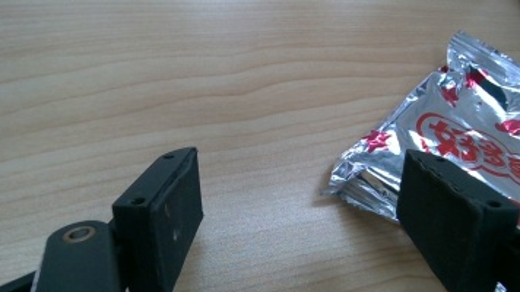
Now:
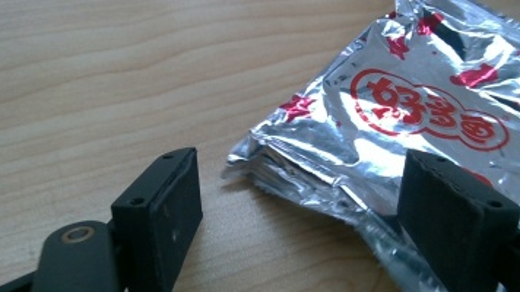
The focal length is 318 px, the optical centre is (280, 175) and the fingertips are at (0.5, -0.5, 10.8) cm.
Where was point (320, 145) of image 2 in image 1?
[396, 173]
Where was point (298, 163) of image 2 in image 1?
[392, 185]
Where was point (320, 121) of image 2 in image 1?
[396, 154]
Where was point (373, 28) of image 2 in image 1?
[431, 79]
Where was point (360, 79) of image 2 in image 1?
[423, 121]
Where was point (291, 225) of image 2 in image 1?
[375, 241]
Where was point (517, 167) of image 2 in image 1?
out of view
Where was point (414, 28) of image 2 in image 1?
[462, 81]
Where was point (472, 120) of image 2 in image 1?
[518, 162]
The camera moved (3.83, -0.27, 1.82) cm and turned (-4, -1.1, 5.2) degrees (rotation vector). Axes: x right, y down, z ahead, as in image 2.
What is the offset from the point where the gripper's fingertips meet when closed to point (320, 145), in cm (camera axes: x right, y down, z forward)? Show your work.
Match in image 1: (396, 173)
Lens distortion: small
Corrected for the turn = (396, 173) rotated by (4, 1.1, -5.2) degrees = (402, 140)
Parallax in x = 402 - 320 = 82 px
Pixels from centre = 402 - 280 = 122 px
Depth = (focal length * move right - pixels from centre * move ahead) / parallax = (318 * 3.83 - 122 * 1.82) / 82 = (1217.94 - 222.04) / 82 = 995.9 / 82 = 12.1 cm
Right of the camera = (x - centre x) * depth / focal length = (320 - 280) * 12.1 / 318 = 1.5 cm
Down from the camera = (y - centre y) * depth / focal length = (145 - 175) * 12.1 / 318 = -1.1 cm
From the fingertips = (right, down, depth) - fingertips = (1.5, -1.1, 12.1) - (0.5, -0.5, 10.8) = (1.0, -0.6, 1.3) cm
Between the fingers? no
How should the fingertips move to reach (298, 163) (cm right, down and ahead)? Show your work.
Match in image 1: (392, 185)
Lens distortion: small
Corrected for the turn = (392, 185) rotated by (4, 1.1, -5.2) degrees = (399, 152)
Parallax in x = 399 - 298 = 101 px
Pixels from centre = 399 - 280 = 119 px
Depth = (focal length * move right - pixels from centre * move ahead) / parallax = (318 * 3.83 - 119 * 1.82) / 101 = (1217.94 - 216.58) / 101 = 1001.36 / 101 = 9.9 cm
Right of the camera = (x - centre x) * depth / focal length = (298 - 280) * 9.9 / 318 = 0.6 cm
Down from the camera = (y - centre y) * depth / focal length = (163 - 175) * 9.9 / 318 = -0.4 cm
From the fingertips = (right, down, depth) - fingertips = (0.6, -0.4, 9.9) - (0.5, -0.5, 10.8) = (0.1, 0.1, -0.9) cm
Between the fingers? yes
